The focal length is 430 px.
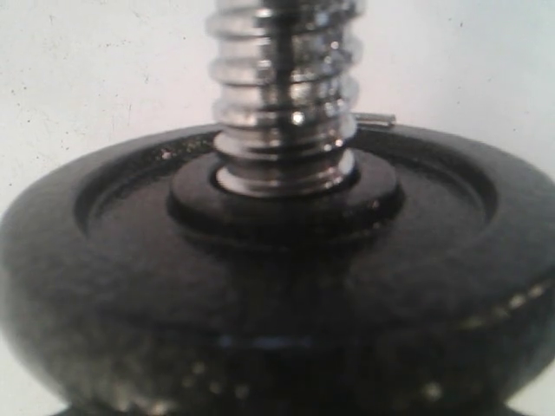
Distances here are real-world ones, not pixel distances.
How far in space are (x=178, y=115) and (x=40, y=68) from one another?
65 mm

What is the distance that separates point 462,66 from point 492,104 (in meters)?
0.02

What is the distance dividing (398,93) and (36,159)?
0.16 metres

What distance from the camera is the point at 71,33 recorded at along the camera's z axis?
0.627 ft

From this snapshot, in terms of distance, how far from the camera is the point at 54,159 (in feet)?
0.63

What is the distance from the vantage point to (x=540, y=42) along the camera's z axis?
0.600 ft

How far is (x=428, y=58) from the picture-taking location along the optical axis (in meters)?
0.18

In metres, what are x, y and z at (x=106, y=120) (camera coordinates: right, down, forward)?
(-0.074, -0.030, 0.187)

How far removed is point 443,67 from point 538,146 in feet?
0.17

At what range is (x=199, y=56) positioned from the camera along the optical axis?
18.7cm

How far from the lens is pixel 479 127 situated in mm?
184

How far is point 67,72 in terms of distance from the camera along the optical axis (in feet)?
0.62

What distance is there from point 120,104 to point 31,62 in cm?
4.5

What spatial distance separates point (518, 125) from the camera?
0.602ft

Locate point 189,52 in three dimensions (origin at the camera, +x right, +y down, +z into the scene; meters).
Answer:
(-0.038, -0.060, 0.187)

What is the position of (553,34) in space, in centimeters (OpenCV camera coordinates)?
(11.8, -6.6, 18.3)

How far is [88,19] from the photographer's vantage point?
19.1 cm

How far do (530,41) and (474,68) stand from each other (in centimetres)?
2.6
